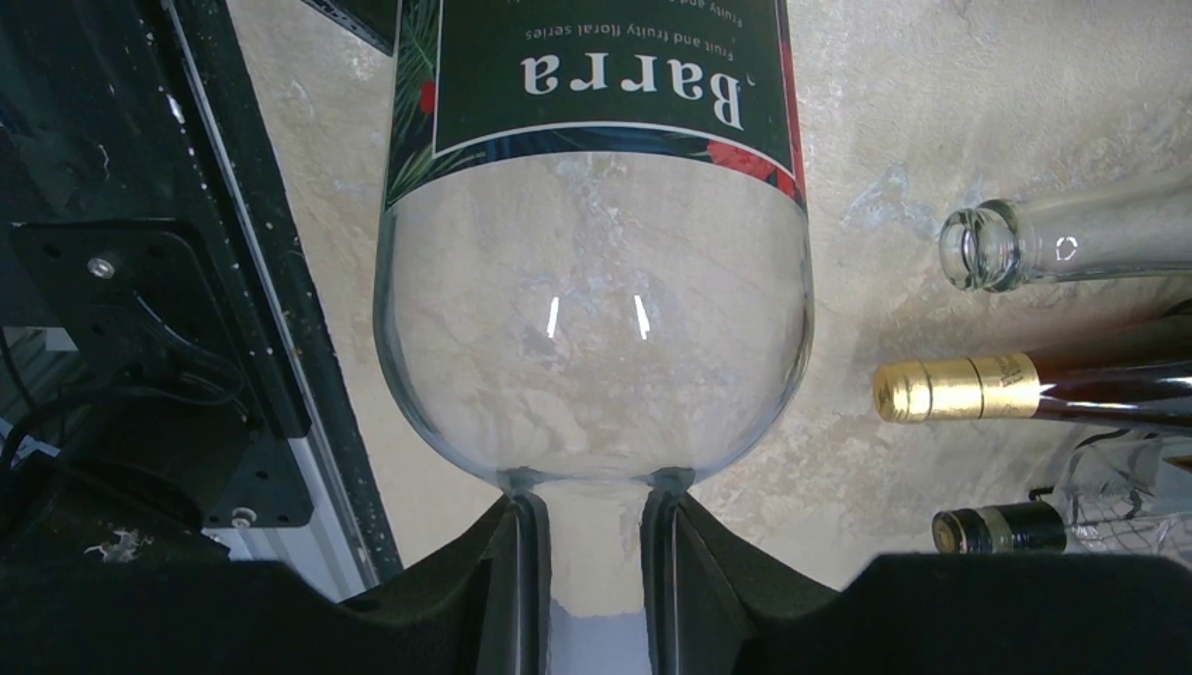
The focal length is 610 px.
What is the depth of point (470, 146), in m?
0.097
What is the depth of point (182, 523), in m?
0.252
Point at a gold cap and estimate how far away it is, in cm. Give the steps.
Location: (979, 387)
Edge pixels: (954, 359), (957, 418)
Span in pixels = √((957 − 954)² + (418 − 359)²) = 59 px
Real span ≈ 2.6 cm
Distance from the camera = focal length × real span / span in pixels = 610 × 2.6 / 59 = 26.9 cm
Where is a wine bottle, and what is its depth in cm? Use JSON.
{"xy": [1115, 509], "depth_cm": 33.2}
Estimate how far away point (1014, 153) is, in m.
0.246
